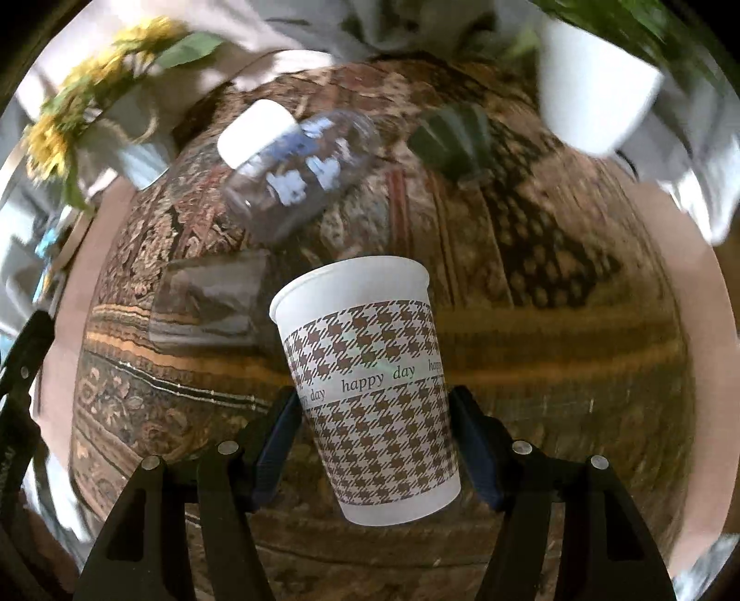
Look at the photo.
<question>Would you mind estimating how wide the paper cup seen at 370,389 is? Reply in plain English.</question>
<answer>I'd say 5.2 centimetres.</answer>
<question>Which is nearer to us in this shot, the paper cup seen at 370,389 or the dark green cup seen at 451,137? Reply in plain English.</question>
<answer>The closer one is the paper cup.</answer>
